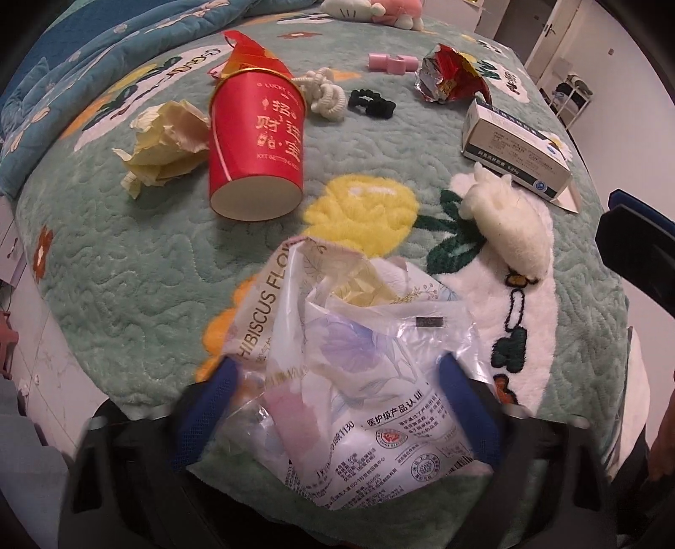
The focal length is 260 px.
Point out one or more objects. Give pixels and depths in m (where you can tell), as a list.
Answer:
- green bedspread (126, 262): 0.142 m
- crumpled clear plastic bag (371, 359)

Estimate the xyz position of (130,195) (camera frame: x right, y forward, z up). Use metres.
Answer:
(-0.170, 0.154, 0.078)

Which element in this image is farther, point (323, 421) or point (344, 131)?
point (344, 131)

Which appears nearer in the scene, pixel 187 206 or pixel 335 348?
pixel 335 348

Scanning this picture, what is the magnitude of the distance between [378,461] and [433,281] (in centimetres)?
9.0

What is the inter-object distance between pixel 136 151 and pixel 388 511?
0.893 ft

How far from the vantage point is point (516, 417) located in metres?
0.060

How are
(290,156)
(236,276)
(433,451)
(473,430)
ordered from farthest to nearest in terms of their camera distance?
(236,276), (290,156), (433,451), (473,430)

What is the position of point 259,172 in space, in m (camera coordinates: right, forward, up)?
(-0.036, 0.108, 0.054)

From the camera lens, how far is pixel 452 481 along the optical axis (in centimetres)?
10.9

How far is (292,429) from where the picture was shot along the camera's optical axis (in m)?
0.084

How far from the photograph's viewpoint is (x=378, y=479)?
0.304 ft

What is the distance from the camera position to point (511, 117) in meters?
0.170

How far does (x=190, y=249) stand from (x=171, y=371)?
7.7 cm

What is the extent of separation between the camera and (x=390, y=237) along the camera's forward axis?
0.500 ft

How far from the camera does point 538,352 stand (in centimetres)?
12.7

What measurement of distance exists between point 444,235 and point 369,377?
110 millimetres

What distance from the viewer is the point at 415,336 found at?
0.356 ft
